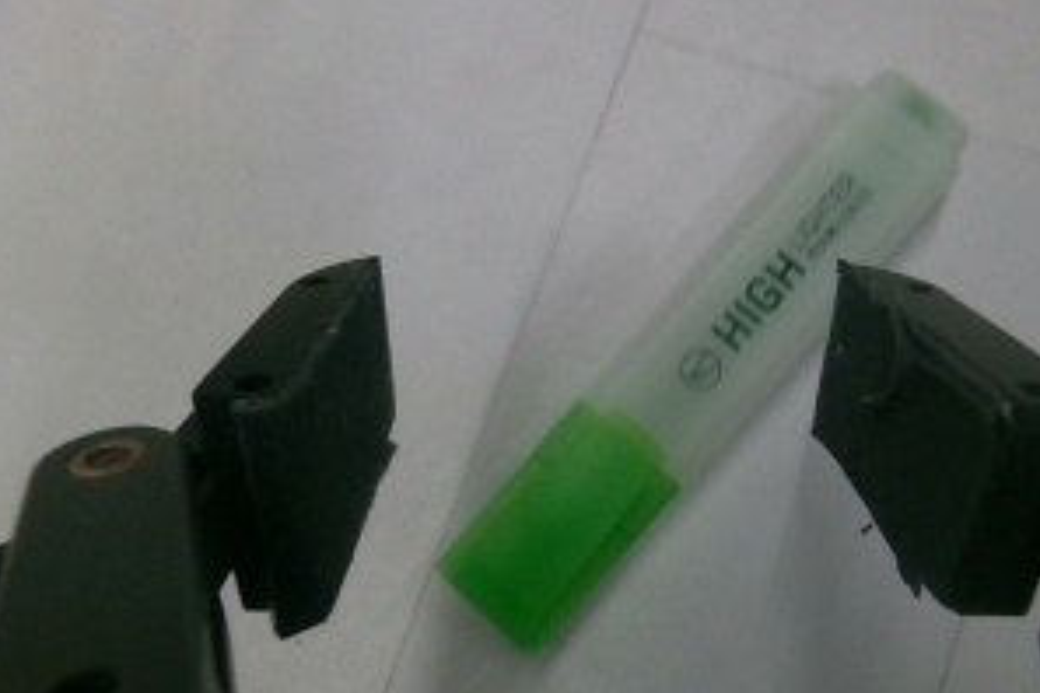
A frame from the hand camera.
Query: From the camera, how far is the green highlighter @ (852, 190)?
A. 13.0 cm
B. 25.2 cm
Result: A
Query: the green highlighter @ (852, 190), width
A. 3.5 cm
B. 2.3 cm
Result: B
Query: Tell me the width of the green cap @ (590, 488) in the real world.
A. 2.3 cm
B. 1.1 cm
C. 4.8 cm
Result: A
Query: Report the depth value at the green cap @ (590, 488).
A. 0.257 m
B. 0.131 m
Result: B
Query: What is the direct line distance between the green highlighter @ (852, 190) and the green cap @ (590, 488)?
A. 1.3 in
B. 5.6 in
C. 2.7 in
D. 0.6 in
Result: C
